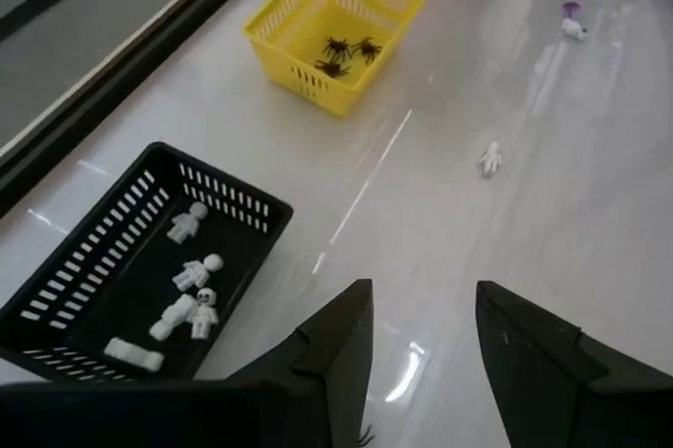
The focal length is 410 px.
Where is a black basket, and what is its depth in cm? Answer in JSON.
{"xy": [137, 280], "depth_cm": 29.1}
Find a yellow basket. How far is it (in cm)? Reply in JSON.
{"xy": [330, 44], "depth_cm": 41.6}
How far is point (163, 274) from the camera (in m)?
0.296
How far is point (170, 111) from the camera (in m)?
0.356
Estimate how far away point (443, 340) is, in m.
0.327
